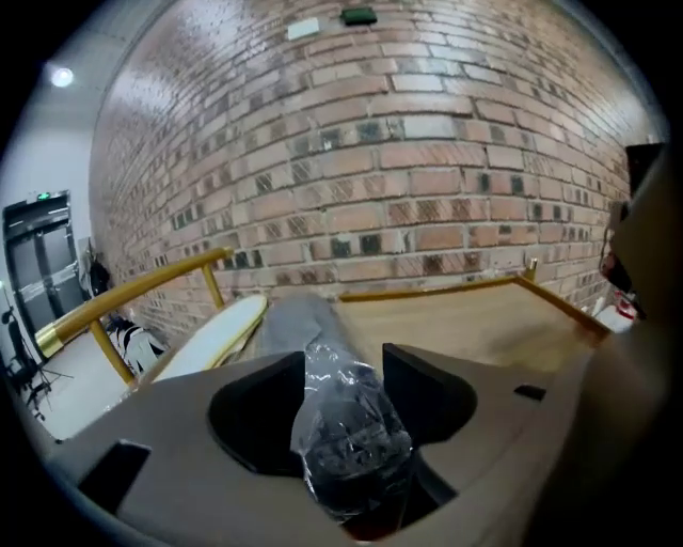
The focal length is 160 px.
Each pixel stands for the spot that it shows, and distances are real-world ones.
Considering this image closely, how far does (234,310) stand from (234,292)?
0.266 meters

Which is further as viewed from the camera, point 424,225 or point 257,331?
point 424,225

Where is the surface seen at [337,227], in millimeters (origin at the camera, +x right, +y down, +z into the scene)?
(-11, -96, 343)

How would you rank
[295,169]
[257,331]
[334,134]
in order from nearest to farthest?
[257,331]
[334,134]
[295,169]

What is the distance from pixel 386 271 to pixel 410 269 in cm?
5.4

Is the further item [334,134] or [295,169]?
[295,169]

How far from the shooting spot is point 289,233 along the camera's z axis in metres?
0.364

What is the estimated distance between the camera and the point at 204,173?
34.2 cm

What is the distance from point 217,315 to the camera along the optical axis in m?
0.229

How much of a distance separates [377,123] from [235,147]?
35.2 cm

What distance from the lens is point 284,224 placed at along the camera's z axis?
359 millimetres

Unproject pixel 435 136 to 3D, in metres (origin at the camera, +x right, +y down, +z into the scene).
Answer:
(0.191, -0.277, 0.245)

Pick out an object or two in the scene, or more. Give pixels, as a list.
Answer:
- plastic-wrapped grey slipper [310,319]

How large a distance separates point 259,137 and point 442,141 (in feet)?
1.346

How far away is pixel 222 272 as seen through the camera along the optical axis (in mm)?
441

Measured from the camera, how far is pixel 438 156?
0.260 metres

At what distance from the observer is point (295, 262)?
38.7 centimetres

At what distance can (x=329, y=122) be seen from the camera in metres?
0.269
